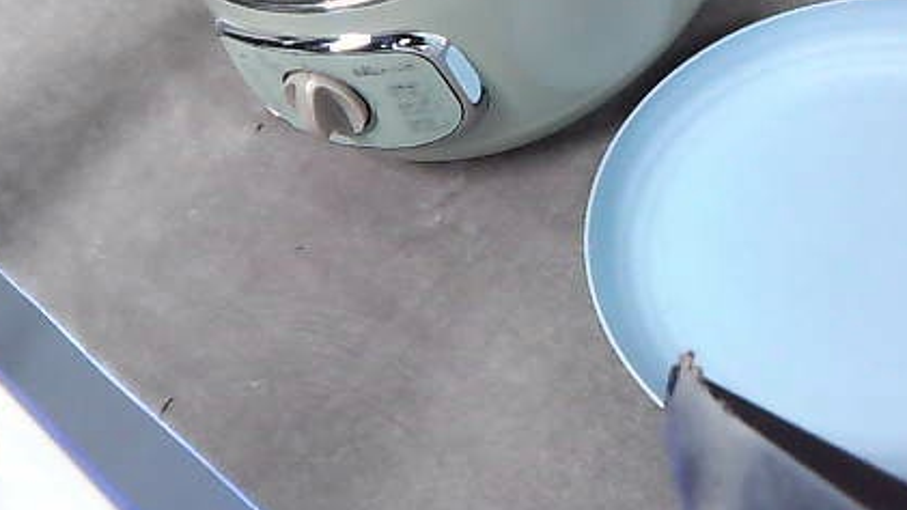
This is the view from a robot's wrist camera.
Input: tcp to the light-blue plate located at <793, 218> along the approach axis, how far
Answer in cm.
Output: Close to 23.8 cm.
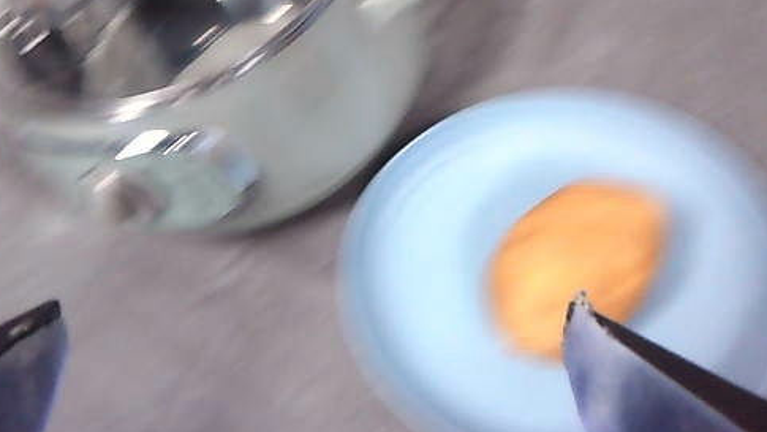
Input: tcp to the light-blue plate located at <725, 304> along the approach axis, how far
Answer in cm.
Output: Close to 16.9 cm.
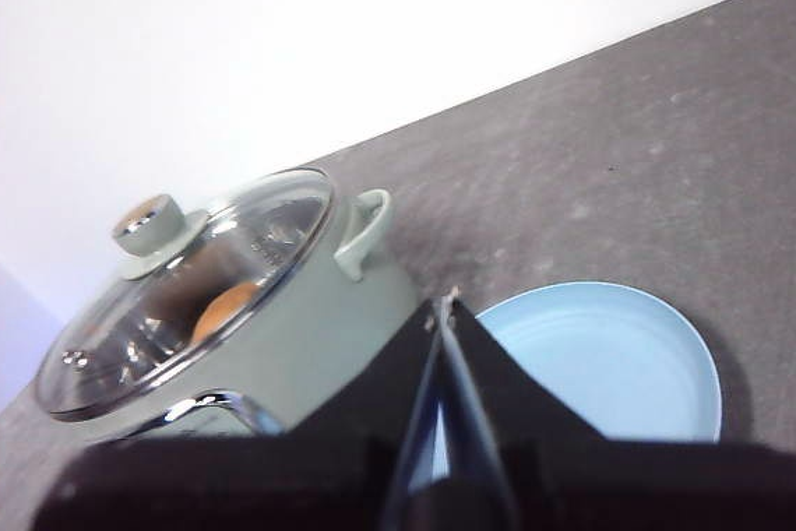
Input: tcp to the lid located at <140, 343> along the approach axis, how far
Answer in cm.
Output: Close to 30.0 cm.
